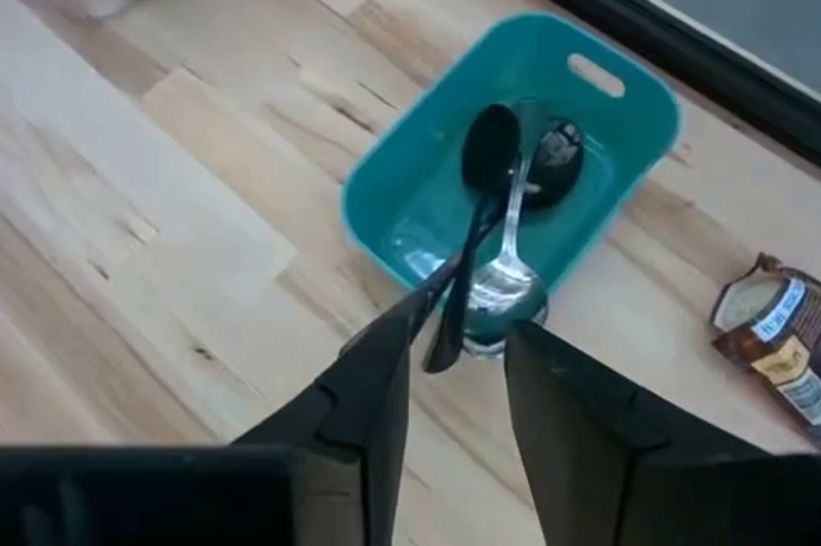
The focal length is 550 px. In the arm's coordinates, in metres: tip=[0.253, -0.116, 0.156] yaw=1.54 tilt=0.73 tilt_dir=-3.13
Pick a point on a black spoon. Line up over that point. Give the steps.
Black spoon: pixel (485, 154)
Where the gripper would land: (444, 411)
Error right in the picture ≈ 0.023 m
Error up in the picture ≈ 0.130 m
Picture right, in the arm's axes = (cos(yaw), sin(yaw)) = (cos(1.54), sin(1.54)) = (0.031, 1.000)
Picture up, in the arm's axes = (-sin(yaw), cos(yaw)) = (-1.000, 0.031)
Move = error right × picture right + error up × picture up = 0.023 × (0.031, 1.000) + 0.130 × (-1.000, 0.031) = (-0.129, 0.027) m
Target = tip + move = (0.253, -0.116) + (-0.129, 0.027) = (0.124, -0.089) m
Distance to move = √((-0.129)² + 0.027²) = 0.132 m
Lined up to begin with (within 0.02 m)? 0.132 ≥ 0.02, so no
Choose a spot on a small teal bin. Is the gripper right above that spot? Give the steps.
Small teal bin: pixel (609, 94)
Where the gripper would land: (444, 411)
Error right in the picture ≈ 0.087 m
Error up in the picture ≈ 0.156 m
Picture right, in the arm's axes = (cos(yaw), sin(yaw)) = (cos(1.54), sin(1.54)) = (0.031, 1.000)
Picture up, in the arm's axes = (-sin(yaw), cos(yaw)) = (-1.000, 0.031)
Move = error right × picture right + error up × picture up = 0.087 × (0.031, 1.000) + 0.156 × (-1.000, 0.031) = (-0.153, 0.092) m
Target = tip + move = (0.253, -0.116) + (-0.153, 0.092) = (0.100, -0.024) m
Distance to move = √((-0.153)² + 0.092²) = 0.179 m
Lined up (within 0.02 m)? 0.179 ≥ 0.02, so no
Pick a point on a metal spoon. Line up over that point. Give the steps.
Metal spoon: pixel (506, 270)
Where the gripper would land: (444, 411)
Error right in the picture ≈ 0.025 m
Error up in the picture ≈ 0.052 m
Picture right, in the arm's axes = (cos(yaw), sin(yaw)) = (cos(1.54), sin(1.54)) = (0.031, 1.000)
Picture up, in the arm's axes = (-sin(yaw), cos(yaw)) = (-1.000, 0.031)
Move = error right × picture right + error up × picture up = 0.025 × (0.031, 1.000) + 0.052 × (-1.000, 0.031) = (-0.051, 0.027) m
Target = tip + move = (0.253, -0.116) + (-0.051, 0.027) = (0.202, -0.089) m
Distance to move = √((-0.051)² + 0.027²) = 0.058 m
Lined up to begin with (within 0.02 m)? 0.058 ≥ 0.02, so no
